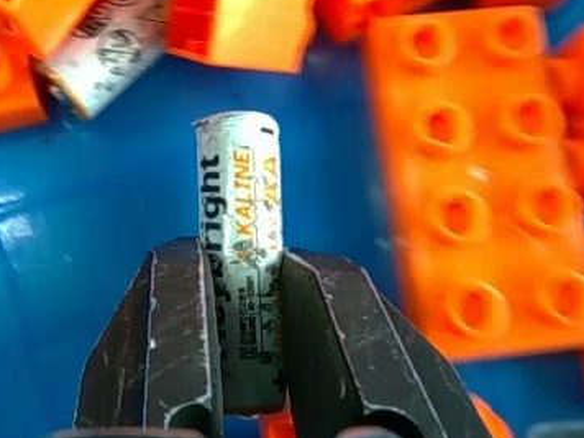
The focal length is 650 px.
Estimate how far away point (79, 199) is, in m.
0.118
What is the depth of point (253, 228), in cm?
10.8
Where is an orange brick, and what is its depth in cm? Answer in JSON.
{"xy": [489, 219], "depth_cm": 10.3}
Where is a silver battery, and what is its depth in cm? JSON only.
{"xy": [122, 36], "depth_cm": 11.0}
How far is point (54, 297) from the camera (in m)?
0.114
